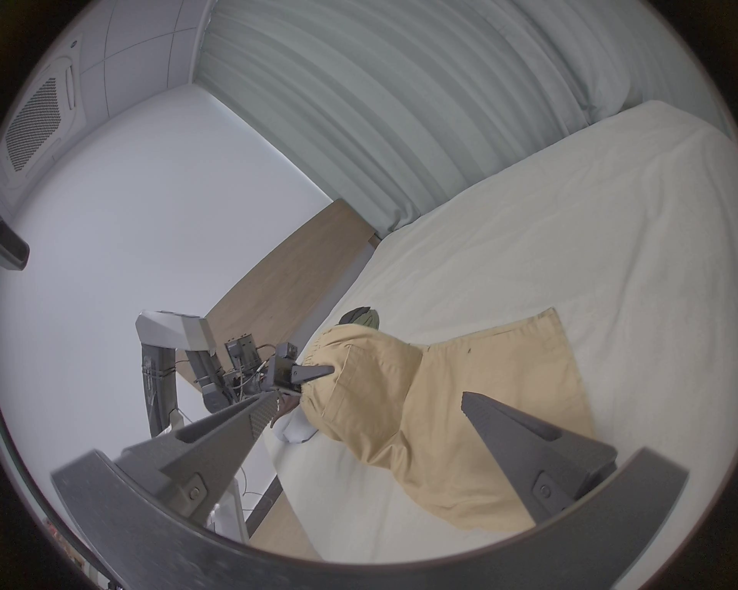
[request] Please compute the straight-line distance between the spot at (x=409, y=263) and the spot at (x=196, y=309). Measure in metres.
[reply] ~1.062 meters.
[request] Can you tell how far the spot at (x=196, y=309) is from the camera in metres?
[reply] ~0.817 meters.
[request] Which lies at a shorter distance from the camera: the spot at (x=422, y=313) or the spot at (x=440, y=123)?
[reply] The spot at (x=422, y=313).
